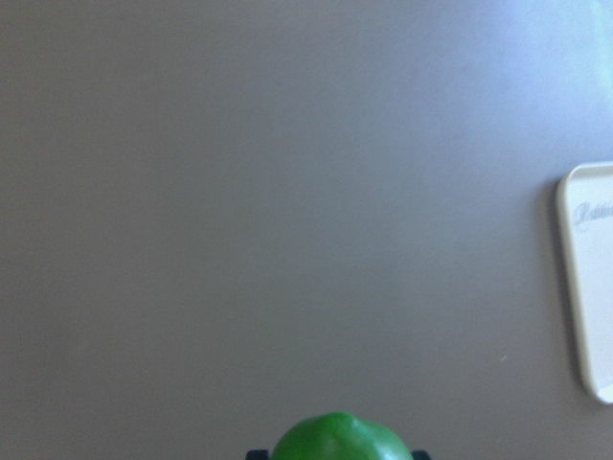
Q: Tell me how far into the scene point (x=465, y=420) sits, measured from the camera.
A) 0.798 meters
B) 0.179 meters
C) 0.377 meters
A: C
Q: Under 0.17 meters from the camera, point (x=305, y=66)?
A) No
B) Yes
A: A
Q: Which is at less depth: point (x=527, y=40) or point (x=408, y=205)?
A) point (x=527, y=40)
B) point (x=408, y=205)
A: B
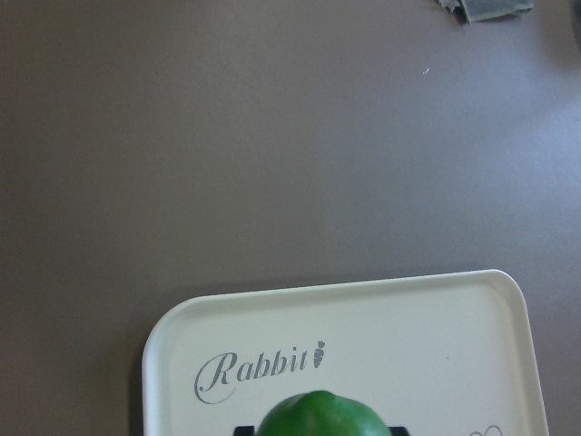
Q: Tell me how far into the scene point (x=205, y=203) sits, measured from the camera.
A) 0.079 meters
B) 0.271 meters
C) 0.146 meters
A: B
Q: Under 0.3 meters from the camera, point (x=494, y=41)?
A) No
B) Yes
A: A
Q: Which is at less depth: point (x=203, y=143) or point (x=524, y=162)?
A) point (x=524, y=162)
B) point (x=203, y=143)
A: B
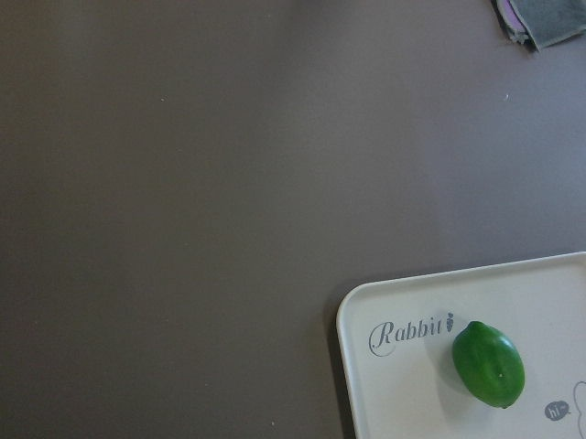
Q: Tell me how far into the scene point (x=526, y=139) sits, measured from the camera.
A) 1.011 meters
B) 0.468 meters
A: B
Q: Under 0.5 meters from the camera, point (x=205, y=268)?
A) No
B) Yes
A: B
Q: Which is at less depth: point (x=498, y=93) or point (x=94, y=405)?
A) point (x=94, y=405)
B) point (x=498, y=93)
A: A
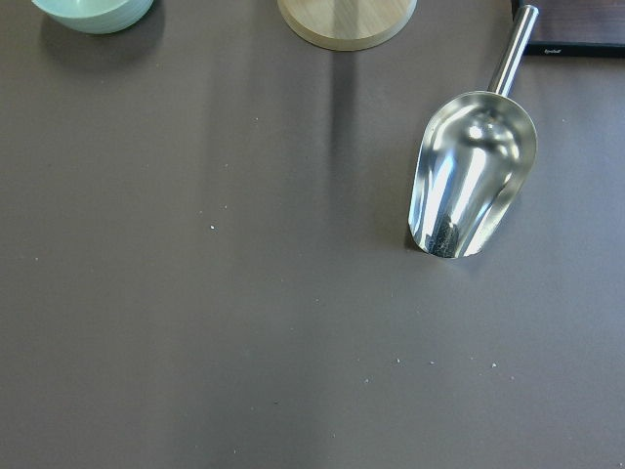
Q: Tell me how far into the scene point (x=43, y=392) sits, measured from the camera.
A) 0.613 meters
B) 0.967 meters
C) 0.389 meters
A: C
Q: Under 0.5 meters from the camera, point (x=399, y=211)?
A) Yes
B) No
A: A
